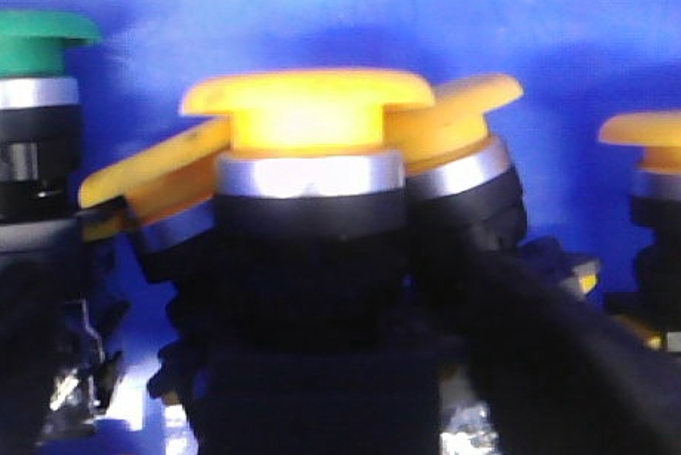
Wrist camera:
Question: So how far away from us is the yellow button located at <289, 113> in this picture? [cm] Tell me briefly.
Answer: About 10.0 centimetres from the camera.

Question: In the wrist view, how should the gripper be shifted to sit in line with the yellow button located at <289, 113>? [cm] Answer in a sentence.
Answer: Shift it 0.5 centimetres right and 4.1 centimetres up.

